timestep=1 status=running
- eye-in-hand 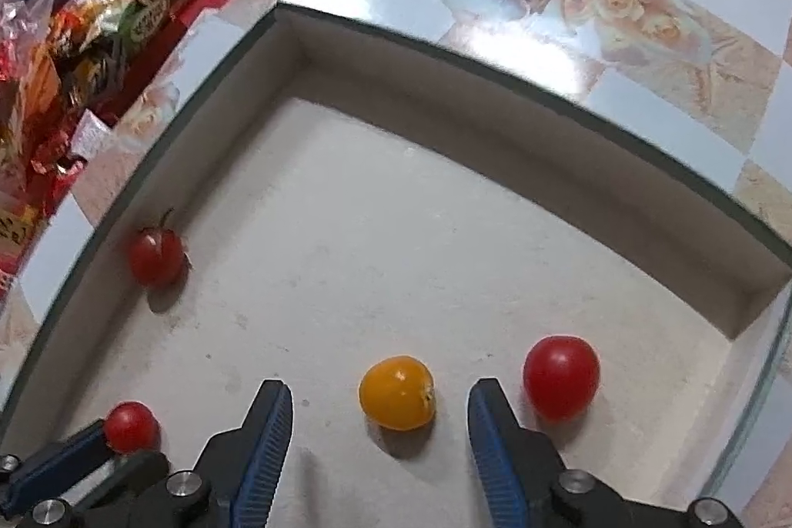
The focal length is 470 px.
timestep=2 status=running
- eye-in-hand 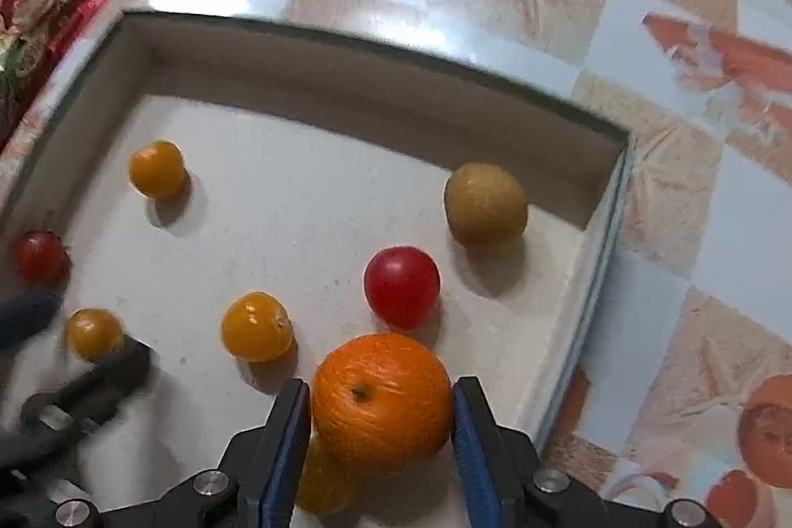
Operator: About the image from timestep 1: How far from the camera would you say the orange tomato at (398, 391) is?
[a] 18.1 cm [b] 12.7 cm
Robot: b
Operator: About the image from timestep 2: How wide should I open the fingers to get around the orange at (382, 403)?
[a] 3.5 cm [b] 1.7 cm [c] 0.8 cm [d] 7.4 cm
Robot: a
